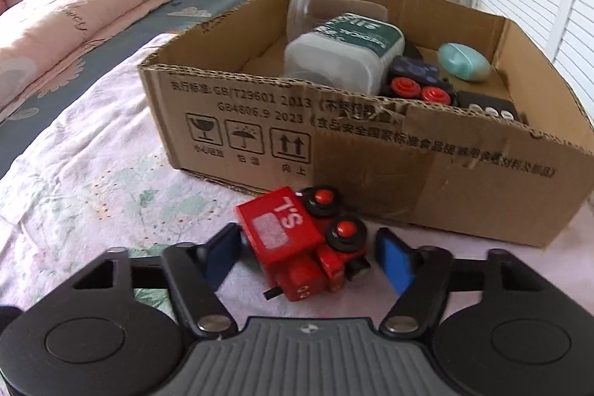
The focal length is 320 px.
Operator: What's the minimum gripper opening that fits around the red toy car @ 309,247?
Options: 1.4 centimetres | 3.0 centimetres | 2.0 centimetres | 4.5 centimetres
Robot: 4.5 centimetres
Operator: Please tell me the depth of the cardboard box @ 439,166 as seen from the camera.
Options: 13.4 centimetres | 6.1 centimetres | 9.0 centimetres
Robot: 13.4 centimetres
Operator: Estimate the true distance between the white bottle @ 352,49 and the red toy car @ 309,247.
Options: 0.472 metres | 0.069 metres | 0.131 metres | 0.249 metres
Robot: 0.131 metres
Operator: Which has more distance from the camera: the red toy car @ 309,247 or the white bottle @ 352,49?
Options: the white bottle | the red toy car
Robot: the white bottle
